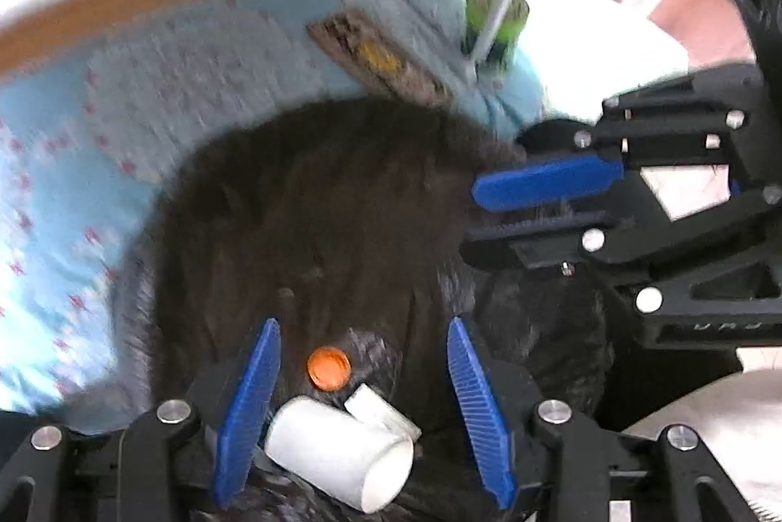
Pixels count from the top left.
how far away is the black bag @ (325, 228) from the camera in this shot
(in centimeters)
28.3 cm.

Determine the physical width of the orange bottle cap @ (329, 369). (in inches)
1.3 in.

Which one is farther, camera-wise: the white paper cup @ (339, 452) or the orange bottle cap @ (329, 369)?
The orange bottle cap.

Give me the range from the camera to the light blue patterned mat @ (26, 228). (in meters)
0.287 m.

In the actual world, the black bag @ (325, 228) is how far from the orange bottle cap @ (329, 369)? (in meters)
0.110 m.

